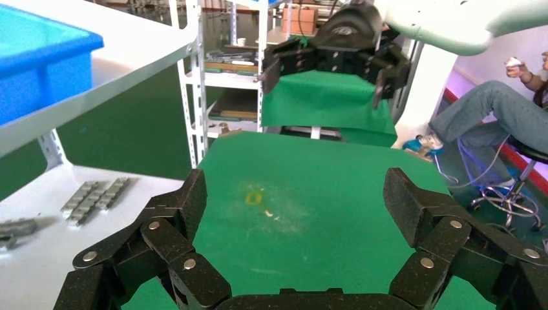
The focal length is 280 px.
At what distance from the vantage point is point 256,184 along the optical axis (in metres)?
0.624

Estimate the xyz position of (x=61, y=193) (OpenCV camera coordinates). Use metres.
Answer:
(-0.561, 0.092, 0.732)

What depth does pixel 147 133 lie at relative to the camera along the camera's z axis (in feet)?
8.105

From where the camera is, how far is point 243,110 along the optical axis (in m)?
1.874

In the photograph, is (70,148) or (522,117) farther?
(70,148)

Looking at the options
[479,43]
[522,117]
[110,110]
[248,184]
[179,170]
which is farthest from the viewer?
[110,110]

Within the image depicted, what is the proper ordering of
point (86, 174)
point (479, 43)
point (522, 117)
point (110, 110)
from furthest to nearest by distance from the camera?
point (110, 110), point (522, 117), point (86, 174), point (479, 43)

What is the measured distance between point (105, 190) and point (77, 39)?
0.553 metres

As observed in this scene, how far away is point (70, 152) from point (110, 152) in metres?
0.313

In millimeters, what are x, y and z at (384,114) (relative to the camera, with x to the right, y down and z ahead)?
(530, -211, 1349)

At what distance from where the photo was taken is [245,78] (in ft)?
5.559

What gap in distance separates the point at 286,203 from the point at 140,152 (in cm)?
197.5

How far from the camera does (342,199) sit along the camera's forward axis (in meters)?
0.600

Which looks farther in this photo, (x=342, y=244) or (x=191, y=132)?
(x=191, y=132)

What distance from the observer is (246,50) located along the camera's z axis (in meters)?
2.140

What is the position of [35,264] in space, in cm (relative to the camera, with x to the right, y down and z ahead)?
(-47.7, 21.2, 55.6)

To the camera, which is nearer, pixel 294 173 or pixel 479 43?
pixel 479 43

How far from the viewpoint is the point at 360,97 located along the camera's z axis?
1.338 m

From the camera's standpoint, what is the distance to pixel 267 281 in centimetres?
43.1

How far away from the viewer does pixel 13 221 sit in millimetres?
618

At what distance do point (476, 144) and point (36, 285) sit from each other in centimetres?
255.7

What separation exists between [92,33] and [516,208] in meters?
2.620

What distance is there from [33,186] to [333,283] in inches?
31.94
